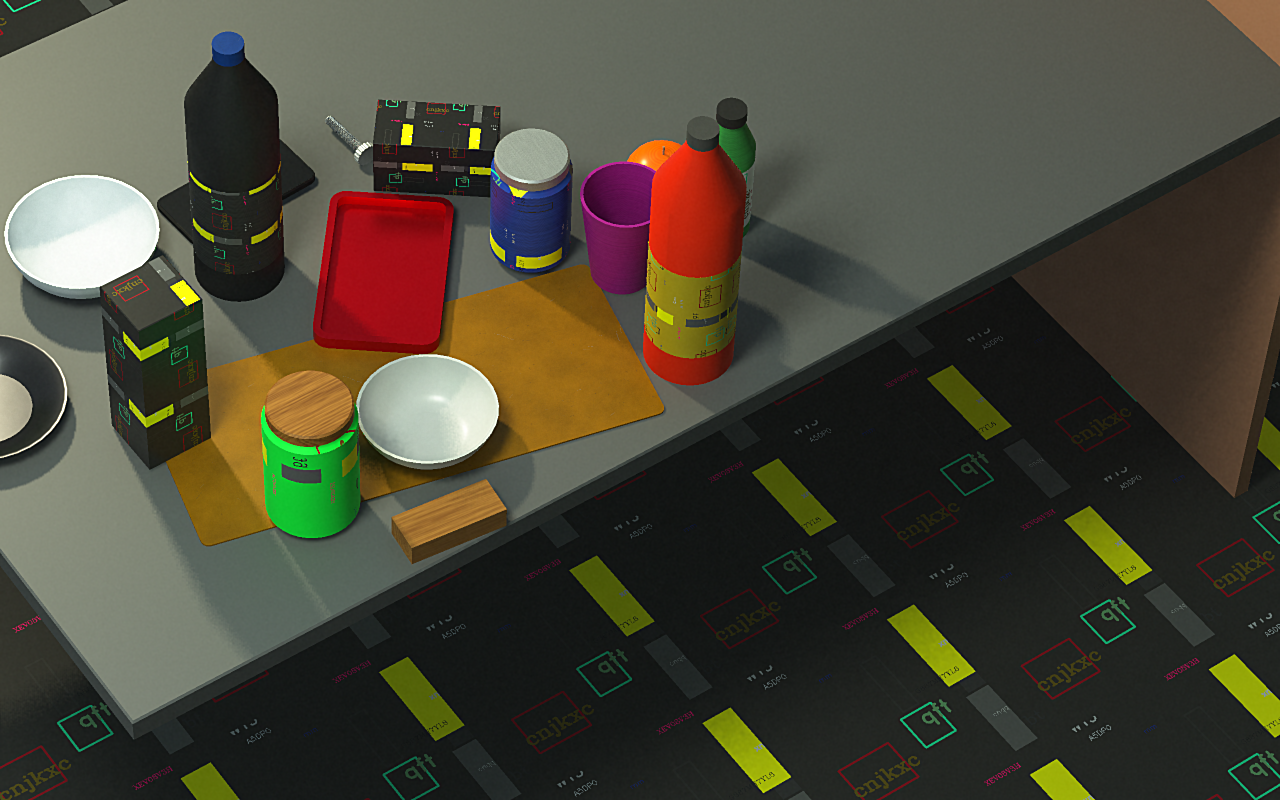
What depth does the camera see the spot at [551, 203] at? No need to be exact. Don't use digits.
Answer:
four hundred fifteen centimetres
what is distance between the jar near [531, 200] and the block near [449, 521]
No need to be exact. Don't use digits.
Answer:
thirty-four centimetres
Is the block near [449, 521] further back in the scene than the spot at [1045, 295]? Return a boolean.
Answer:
false
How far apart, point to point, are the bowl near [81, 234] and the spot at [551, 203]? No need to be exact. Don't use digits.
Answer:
forty-seven centimetres
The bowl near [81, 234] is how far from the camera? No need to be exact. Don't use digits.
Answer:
four hundred twenty-four centimetres
